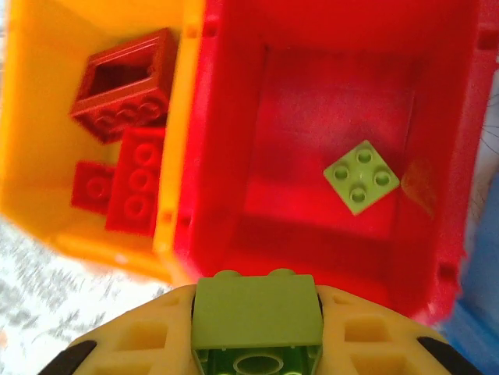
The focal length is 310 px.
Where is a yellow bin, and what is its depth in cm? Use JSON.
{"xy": [52, 34], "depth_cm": 18.4}
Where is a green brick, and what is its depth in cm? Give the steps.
Position in the image: (361, 177)
Edge pixels: (338, 195), (384, 161)
Span in the image = sqrt((384 - 338)^2 + (195 - 161)^2) = 57 px
Actual span ≈ 3.2 cm
Depth = focal length * actual span / span in the image = 310 * 3.2 / 57 = 17.4 cm
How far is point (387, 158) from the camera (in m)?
0.190
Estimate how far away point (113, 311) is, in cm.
25.0
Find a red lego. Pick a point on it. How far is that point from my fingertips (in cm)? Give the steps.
Where the fingertips would meet: at (255, 303), depth ≈ 9.3 cm
Red lego: at (134, 198), depth ≈ 18.1 cm
Ahead = object depth - fingertip depth = 18.1 - 9.3 = 8.8 cm
Right of the fingertips ≈ -7.1 cm
Down from the fingertips ≈ -2.9 cm
Distance = sqrt(ahead^2 + right^2 + down^2) = sqrt(8.8^2 + (-7.1)^2 + (-2.9)^2) = 11.7 cm
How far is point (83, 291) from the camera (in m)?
0.257
